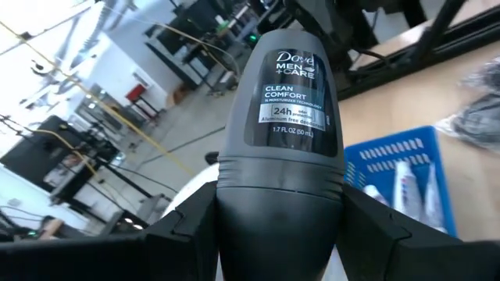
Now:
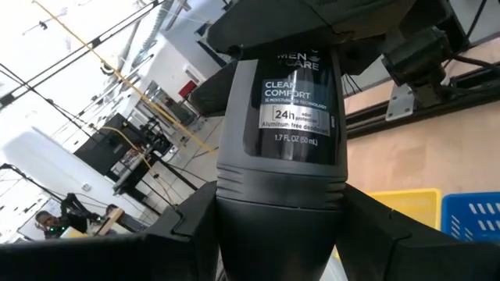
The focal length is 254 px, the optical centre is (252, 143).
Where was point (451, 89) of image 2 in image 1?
[357, 74]
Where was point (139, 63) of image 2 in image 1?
[79, 64]
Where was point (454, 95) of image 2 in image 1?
[359, 80]
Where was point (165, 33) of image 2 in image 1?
[109, 32]
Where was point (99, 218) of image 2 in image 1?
[32, 232]
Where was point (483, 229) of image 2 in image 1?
[372, 171]
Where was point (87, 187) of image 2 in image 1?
[15, 202]
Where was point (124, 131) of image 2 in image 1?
[63, 134]
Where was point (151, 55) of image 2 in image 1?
[93, 56]
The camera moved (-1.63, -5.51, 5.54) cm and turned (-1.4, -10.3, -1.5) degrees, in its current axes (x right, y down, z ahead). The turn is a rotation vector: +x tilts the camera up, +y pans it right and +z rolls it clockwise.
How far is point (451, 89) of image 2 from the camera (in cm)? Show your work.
Match in image 1: (357, 74)
Lens distortion: small
Without the rotation = (357, 74) rotated by (1.4, 10.3, 1.5) degrees = (419, 64)
Disparity in x = 419 - 451 = -32 px
Pixels from centre = 419 - 252 = 167 px
Depth = (focal length × move right - pixels from centre × move ahead) / disparity = (254 × (-1.63) - 167 × 5.54) / (-32) = (-414.02 - 925.18) / (-32) = -1339.2 / (-32) = 41.9 cm
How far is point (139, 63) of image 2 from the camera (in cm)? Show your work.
Match in image 1: (79, 64)
Lens distortion: small
Without the rotation = (79, 64) rotated by (1.4, 10.3, 1.5) degrees = (140, 61)
Disparity in y = 61 - 63 = -2 px, too small to triangulate
Depth ≈ 437.2 cm
